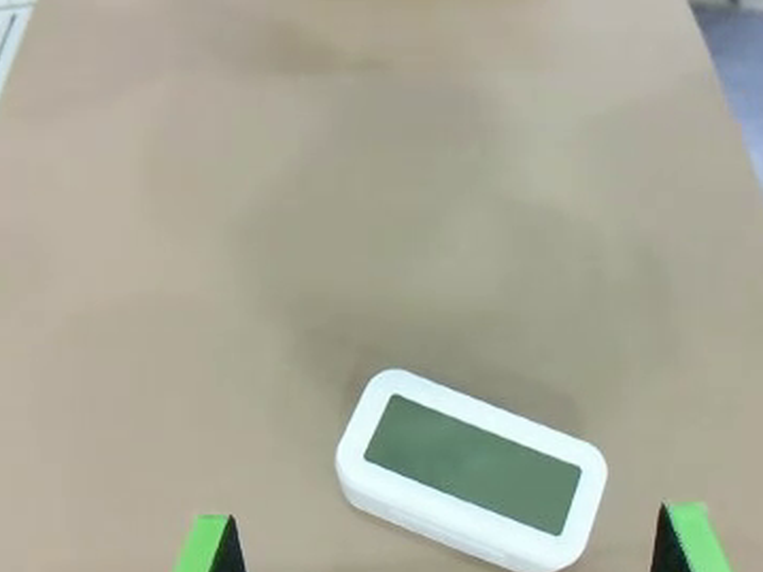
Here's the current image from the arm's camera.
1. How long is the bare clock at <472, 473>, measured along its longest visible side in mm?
136
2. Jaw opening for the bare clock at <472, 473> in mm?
76
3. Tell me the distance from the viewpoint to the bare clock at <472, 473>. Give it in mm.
390
